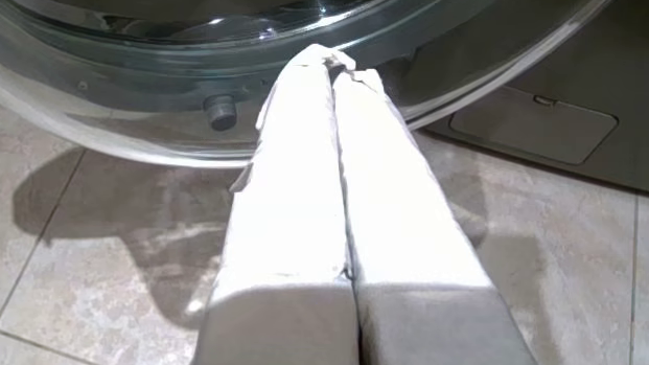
Depth reading at the point at (540, 212)? Tell me briefly.
Around 32.8 inches.
Depth reading at the point at (169, 235)? Tell me briefly.
Around 30.4 inches.
Depth reading at the point at (589, 114)? Tell me briefly.
Around 29.1 inches.
Depth reading at the point at (648, 142)? Tell me briefly.
Around 29.7 inches.
